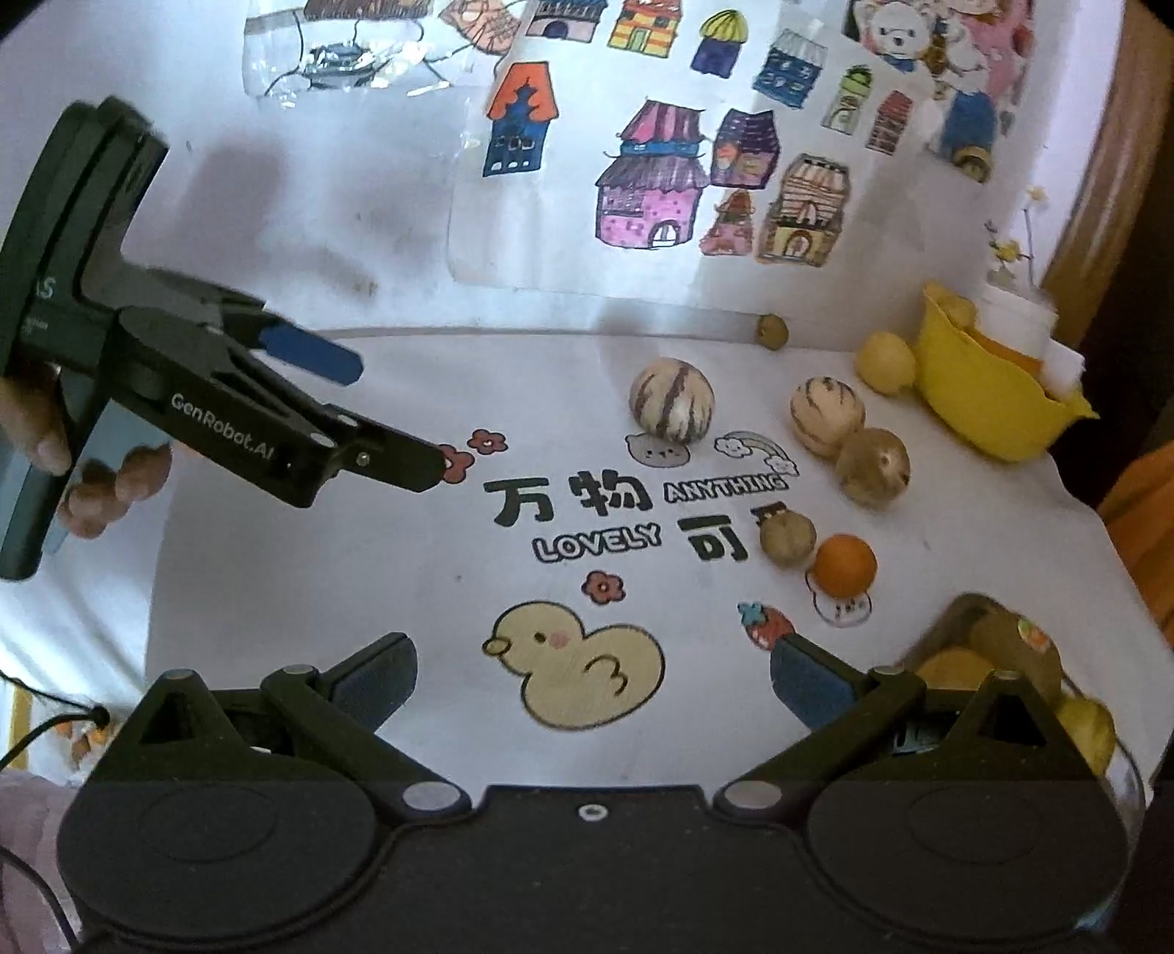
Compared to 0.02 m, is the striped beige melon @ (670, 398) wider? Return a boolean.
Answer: True
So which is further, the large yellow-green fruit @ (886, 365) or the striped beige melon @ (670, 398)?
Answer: The large yellow-green fruit.
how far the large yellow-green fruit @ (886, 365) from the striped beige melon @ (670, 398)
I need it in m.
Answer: About 0.263 m.
